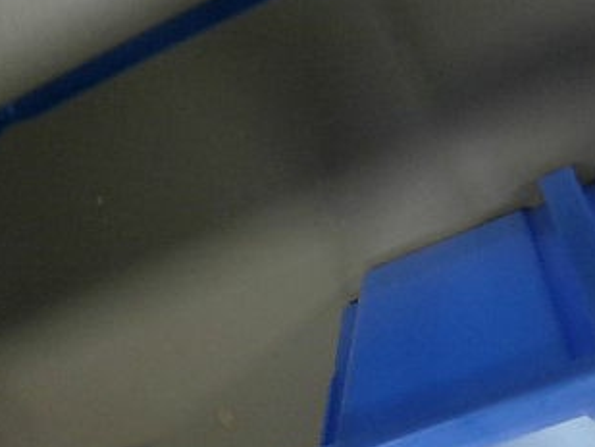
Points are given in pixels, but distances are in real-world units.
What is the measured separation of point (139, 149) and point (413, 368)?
14.8 centimetres

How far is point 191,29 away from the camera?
0.34 metres

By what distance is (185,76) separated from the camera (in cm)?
34.3

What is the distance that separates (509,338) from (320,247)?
11.6 centimetres

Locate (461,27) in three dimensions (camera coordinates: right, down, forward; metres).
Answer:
(0.060, -0.072, 0.323)

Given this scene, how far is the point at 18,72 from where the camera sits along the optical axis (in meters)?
0.35

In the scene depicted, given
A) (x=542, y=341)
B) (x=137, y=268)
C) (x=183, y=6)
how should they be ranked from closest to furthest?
1. (x=542, y=341)
2. (x=183, y=6)
3. (x=137, y=268)

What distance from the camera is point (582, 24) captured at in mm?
316

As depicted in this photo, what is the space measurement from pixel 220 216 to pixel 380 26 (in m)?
0.10

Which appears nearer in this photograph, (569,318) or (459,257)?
(569,318)

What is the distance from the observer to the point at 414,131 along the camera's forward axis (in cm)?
34.0

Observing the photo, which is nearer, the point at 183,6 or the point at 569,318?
the point at 569,318

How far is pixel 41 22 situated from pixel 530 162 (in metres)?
0.20

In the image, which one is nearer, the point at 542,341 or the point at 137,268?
the point at 542,341

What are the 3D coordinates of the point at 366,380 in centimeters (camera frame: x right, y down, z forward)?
(2.2, 5.0, 28.4)

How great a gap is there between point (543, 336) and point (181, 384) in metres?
0.19

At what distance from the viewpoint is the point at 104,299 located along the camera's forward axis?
388mm

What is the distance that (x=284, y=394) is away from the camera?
395 mm

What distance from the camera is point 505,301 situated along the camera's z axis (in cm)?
28.8

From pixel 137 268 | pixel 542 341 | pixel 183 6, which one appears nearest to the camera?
pixel 542 341

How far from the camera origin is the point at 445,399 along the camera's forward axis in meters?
0.25

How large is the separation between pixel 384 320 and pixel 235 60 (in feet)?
0.37

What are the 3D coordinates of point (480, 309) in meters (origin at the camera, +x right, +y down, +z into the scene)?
(0.060, 0.028, 0.291)
